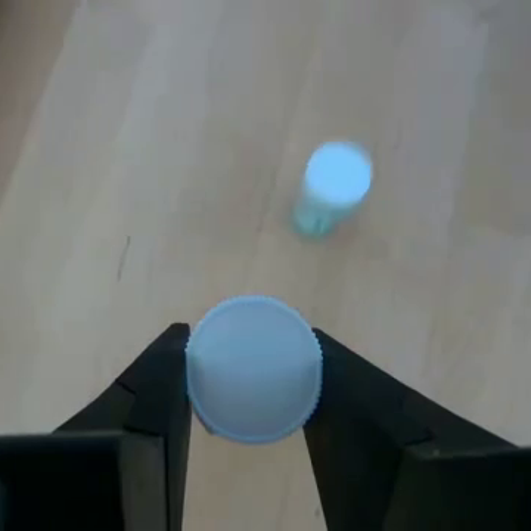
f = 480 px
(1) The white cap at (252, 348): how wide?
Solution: 0.025 m
